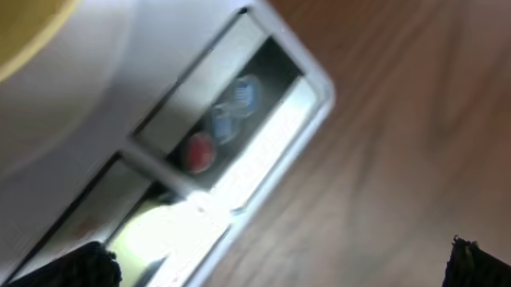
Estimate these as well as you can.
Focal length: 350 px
Give the depth of the white scale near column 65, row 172 relative to the camera. No need to be exact.
115 mm.

Up-down offset from the TCP line to the white scale, per the wrist camera? No need to be exact.
Up 12 mm.

Where does the white scale sit, left or right, with respect to the gripper?
Left.

